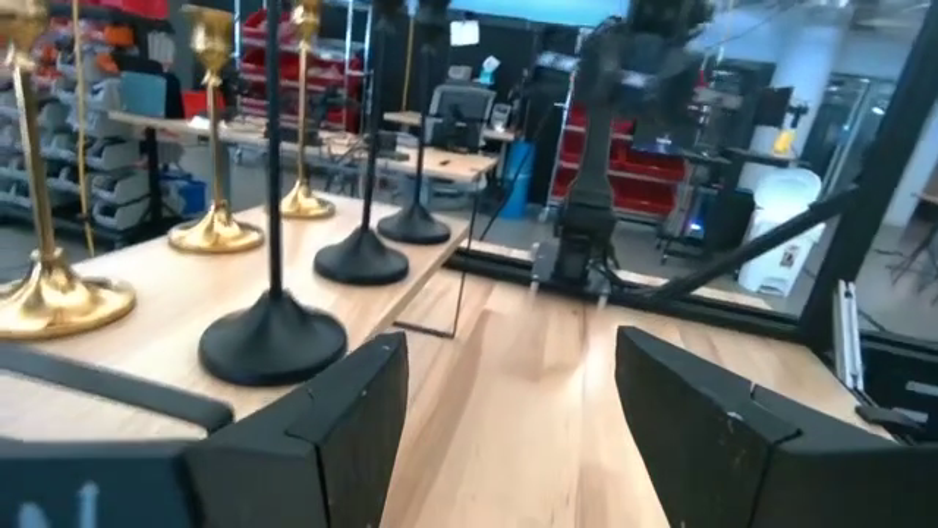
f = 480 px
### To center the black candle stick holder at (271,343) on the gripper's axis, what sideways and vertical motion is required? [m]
Left by 0.101 metres / down by 0.050 metres

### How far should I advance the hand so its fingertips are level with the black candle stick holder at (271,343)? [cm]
9.2 centimetres

